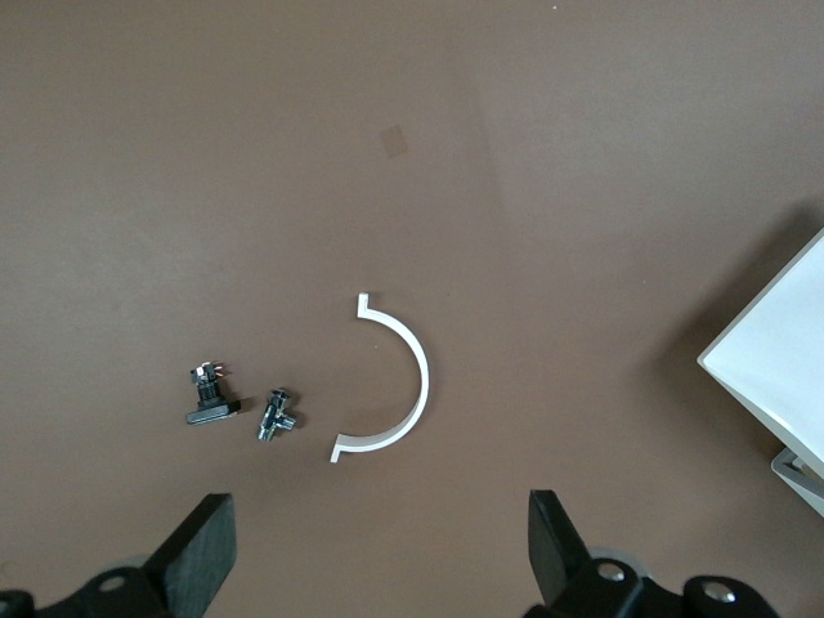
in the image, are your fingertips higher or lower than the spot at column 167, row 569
higher
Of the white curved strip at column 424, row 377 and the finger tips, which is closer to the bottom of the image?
the finger tips
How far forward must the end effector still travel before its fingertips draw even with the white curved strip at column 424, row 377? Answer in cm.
about 39.6cm
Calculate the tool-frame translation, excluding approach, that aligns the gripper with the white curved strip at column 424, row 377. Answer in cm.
right: 1.9cm and down: 4.4cm
